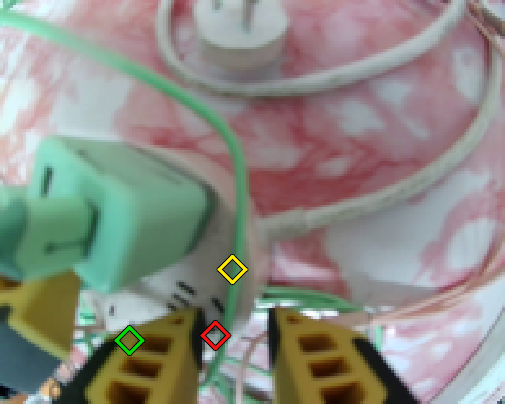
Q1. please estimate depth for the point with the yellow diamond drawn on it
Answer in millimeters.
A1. 86 mm.

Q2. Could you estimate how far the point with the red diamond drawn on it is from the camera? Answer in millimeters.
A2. 92 mm.

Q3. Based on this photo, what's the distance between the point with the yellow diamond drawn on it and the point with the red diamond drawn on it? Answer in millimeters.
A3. 32 mm.

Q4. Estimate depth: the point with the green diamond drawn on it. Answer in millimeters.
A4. 61 mm.

